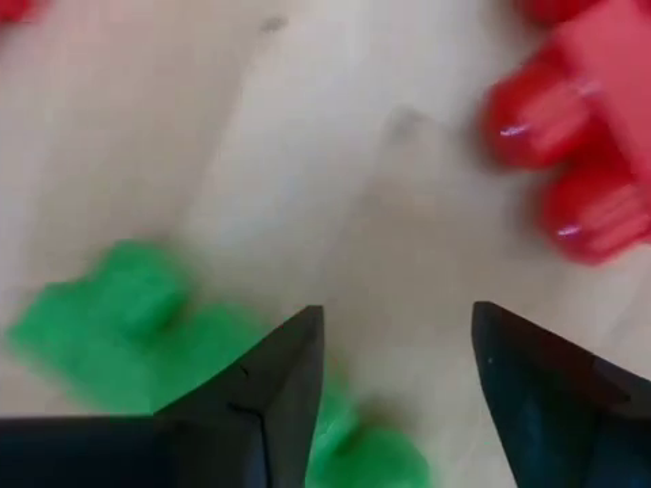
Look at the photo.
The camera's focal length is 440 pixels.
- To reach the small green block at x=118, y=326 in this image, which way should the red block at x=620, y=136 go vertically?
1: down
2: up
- 1
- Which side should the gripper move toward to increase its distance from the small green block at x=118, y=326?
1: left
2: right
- 2
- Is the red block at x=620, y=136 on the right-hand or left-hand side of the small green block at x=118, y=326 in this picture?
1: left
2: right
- 2
